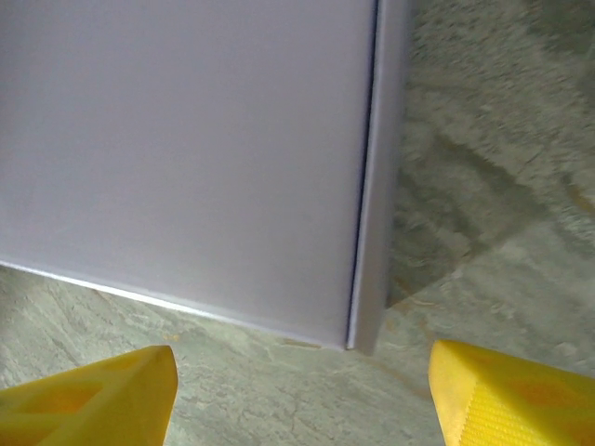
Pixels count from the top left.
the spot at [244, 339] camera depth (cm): 17
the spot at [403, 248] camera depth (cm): 14
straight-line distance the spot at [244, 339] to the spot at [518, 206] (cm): 13
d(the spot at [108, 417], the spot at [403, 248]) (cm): 11
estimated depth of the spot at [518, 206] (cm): 12
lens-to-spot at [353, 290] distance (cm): 11
